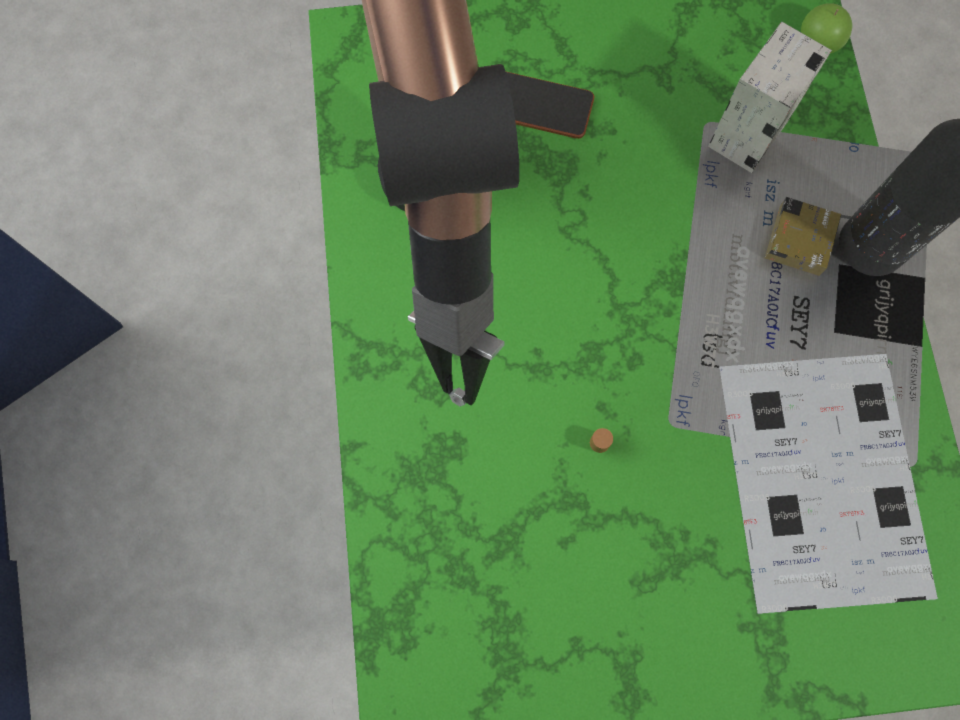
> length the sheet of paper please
0.295 m.
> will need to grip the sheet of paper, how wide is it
0.209 m.
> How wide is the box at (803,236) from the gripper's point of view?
0.074 m.
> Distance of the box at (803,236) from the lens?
1.125 m.
